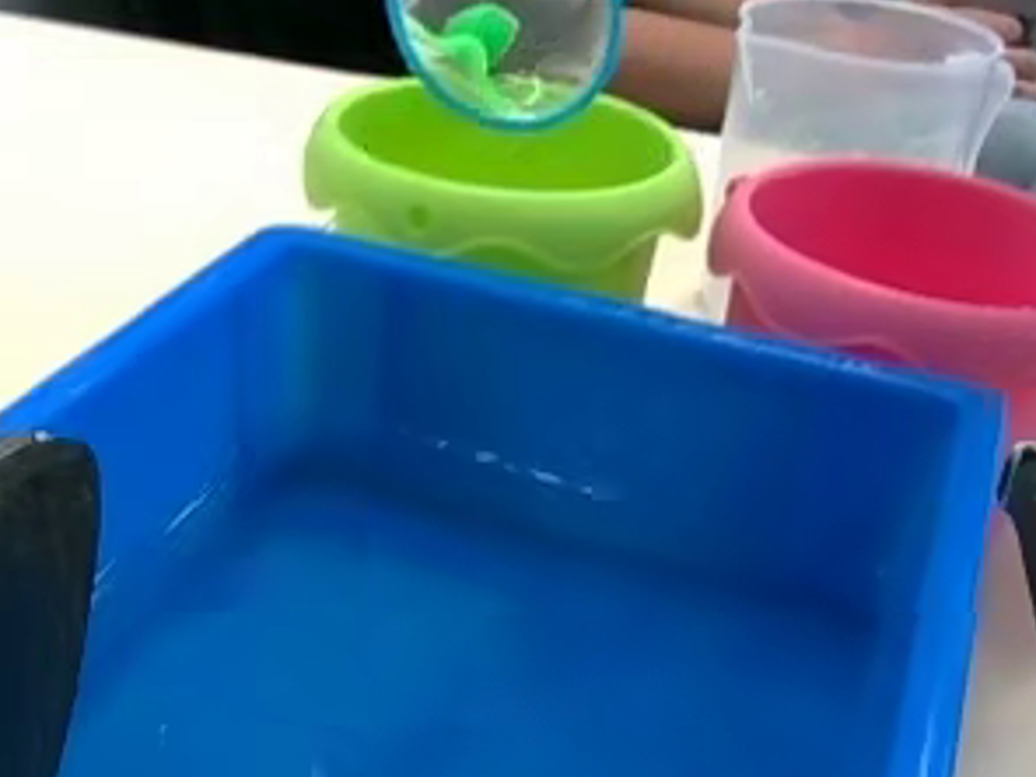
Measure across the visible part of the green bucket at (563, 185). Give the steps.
Real size ≈ 11.0 cm
Opposite edges: (316, 126), (700, 219)
Size in the image = √((700 − 316)² + (219 − 126)²) = 395 px
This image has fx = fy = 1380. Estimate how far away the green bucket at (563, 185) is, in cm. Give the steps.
Depth = focal length × real size / size in the image = 1380 × 11.0 / 395 = 38.4 cm
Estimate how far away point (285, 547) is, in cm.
36.7
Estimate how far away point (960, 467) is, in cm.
29.3
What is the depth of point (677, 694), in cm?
32.7
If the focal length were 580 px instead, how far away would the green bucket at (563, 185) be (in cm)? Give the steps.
Depth = focal length × real size / size in the image = 580 × 11.0 / 395 = 16.2 cm
